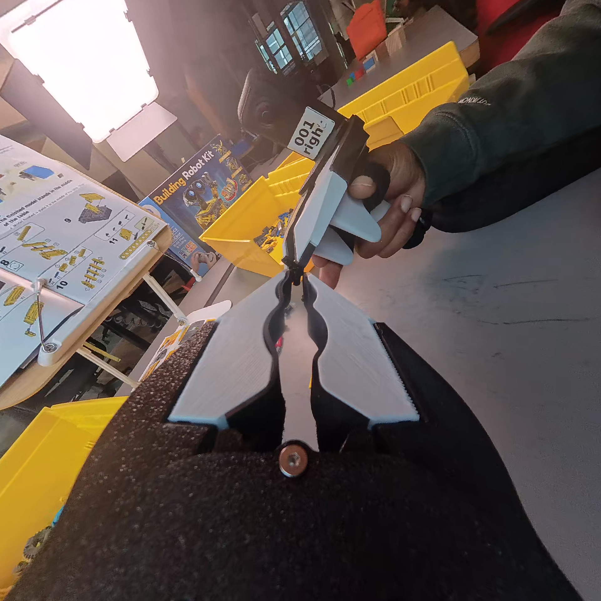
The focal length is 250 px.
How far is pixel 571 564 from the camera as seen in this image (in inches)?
4.31

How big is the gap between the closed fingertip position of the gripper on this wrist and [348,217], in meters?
0.057

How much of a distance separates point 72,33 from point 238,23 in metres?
3.649

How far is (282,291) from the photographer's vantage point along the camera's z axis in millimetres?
116

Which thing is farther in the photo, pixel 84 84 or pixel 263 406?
pixel 84 84

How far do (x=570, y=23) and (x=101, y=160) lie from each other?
83.2cm

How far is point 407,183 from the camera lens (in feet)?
0.702

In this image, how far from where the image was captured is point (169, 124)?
0.641 m

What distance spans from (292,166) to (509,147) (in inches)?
13.94

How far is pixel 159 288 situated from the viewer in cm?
44.1

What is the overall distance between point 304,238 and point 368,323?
0.240 ft

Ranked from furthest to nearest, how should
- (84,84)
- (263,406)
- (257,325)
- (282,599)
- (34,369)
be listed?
(84,84) > (34,369) > (257,325) > (263,406) > (282,599)

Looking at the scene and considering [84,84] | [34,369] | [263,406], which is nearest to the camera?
[263,406]

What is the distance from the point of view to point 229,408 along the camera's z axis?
66 millimetres

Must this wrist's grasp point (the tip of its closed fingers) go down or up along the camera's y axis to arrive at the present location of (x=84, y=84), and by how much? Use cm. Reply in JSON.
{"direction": "up", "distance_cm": 40.9}

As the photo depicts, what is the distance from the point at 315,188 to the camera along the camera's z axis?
0.555ft

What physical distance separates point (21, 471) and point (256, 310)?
472 millimetres

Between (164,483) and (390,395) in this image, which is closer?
(164,483)

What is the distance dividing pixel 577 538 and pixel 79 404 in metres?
0.428

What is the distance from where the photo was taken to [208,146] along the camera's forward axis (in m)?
0.653

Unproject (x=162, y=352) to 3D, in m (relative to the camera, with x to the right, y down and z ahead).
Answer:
(-0.272, 0.102, 0.498)

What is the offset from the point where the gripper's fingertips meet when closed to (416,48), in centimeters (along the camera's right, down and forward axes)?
(35.2, -74.9, 61.2)

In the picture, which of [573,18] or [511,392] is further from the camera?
[573,18]

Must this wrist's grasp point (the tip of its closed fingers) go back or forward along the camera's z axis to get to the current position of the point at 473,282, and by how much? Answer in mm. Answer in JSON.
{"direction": "forward", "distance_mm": 70}

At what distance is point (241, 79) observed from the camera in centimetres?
278.0

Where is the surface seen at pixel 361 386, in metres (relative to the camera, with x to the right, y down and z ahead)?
(0.018, 0.025, 0.072)

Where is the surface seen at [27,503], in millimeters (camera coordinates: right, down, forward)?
(-353, 263, 326)
